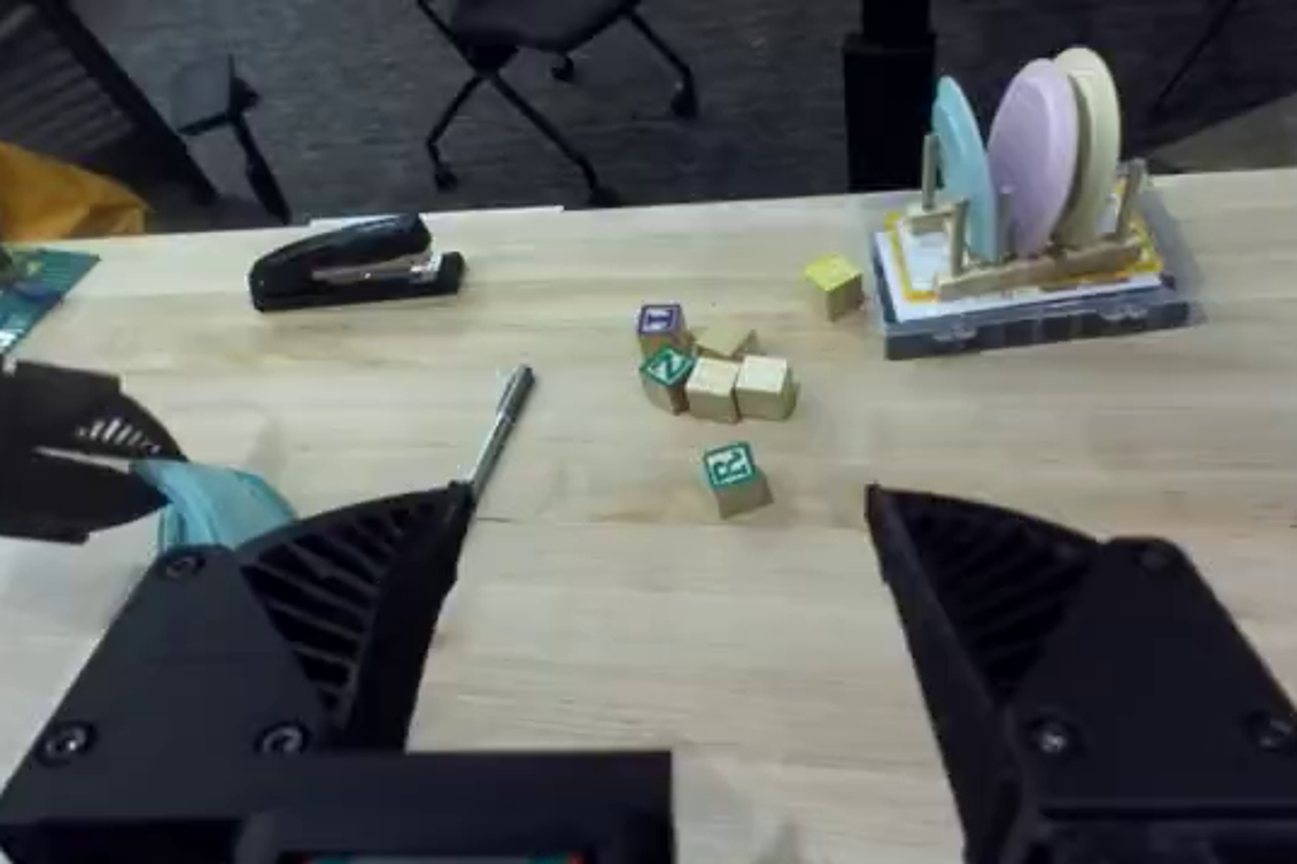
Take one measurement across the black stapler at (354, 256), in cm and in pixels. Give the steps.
Actual span ~ 6.6 cm
Opposite edges: (351, 225), (359, 302)
Span in the image = sqrt((359 - 351)**2 + (302 - 225)**2) = 77 px
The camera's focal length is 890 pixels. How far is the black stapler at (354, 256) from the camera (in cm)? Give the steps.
Distance = focal length * actual span / span in the image = 890 * 6.6 / 77 = 76.3 cm
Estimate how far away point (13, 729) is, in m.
0.541
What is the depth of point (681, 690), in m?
0.477
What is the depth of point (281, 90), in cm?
296.8
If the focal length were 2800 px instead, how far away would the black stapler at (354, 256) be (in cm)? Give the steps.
Distance = focal length * actual span / span in the image = 2800 * 6.6 / 77 = 240.0 cm
